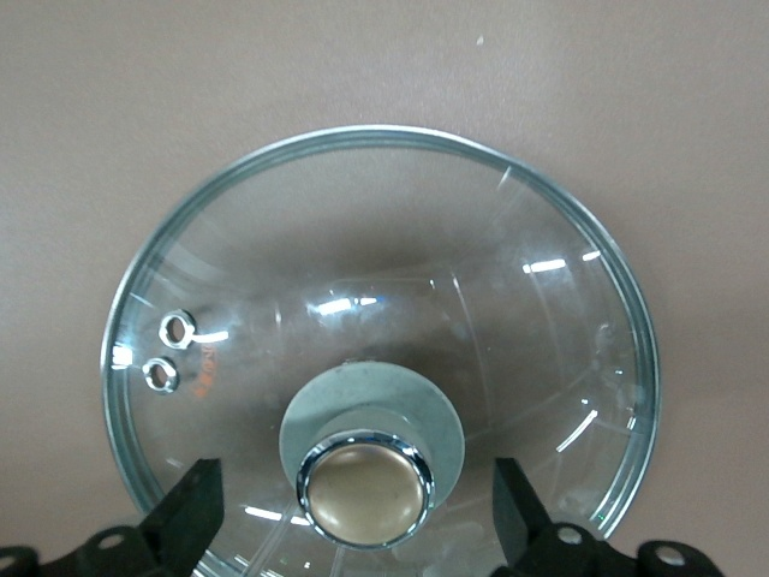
Advance the TCP 2 inches along its approach direction: would it remain short of the lid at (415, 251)? Answer: No
left or right of the gripper, the lid? Answer: Right
Vertically, in the gripper's view, how far is the lid from the jaws' center line? Answer: 3.0 inches up
